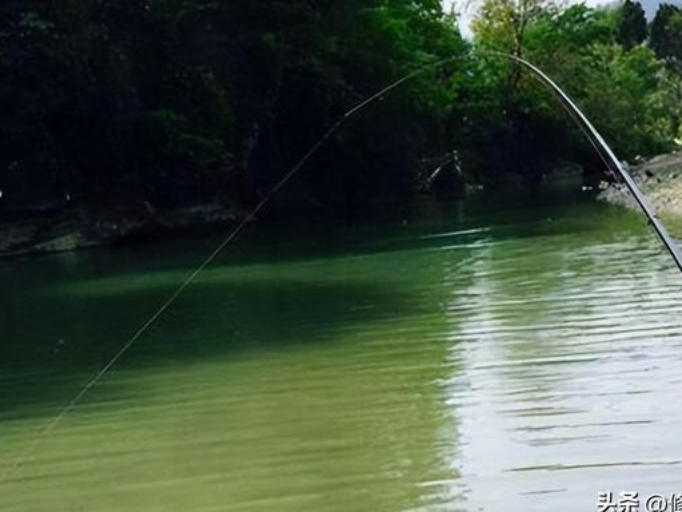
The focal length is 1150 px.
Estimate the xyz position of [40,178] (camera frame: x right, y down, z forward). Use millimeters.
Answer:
(-7285, -1878, 27784)

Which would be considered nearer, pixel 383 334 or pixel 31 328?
pixel 383 334

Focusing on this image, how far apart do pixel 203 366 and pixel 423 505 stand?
4.47 m

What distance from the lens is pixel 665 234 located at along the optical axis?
3.72 m

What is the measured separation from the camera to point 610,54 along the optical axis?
55768 millimetres

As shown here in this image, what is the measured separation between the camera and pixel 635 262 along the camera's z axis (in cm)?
1427

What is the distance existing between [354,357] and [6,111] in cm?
1875

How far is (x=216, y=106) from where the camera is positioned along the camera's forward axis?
3170cm

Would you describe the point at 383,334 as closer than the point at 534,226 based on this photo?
Yes

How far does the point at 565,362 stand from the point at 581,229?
12329mm

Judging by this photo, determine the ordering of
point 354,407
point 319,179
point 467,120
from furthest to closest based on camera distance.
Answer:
point 467,120 > point 319,179 > point 354,407

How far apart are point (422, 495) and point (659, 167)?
109 ft

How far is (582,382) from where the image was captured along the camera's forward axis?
7.60 m

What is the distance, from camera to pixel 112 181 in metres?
30.4

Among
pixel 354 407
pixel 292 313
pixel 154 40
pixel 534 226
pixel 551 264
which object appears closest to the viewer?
pixel 354 407

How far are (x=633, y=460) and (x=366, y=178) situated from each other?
3180 cm

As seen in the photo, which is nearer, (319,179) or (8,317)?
(8,317)

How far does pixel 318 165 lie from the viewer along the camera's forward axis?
3704 centimetres

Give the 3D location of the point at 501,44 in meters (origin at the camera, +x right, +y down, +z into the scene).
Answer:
(6.77, -8.91, 48.26)

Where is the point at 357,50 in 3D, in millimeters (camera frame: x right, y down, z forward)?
(526, -6759, 37586)

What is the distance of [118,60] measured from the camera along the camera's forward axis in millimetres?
28483

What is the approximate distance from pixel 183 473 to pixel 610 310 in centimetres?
557

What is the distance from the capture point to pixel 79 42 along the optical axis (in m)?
26.9
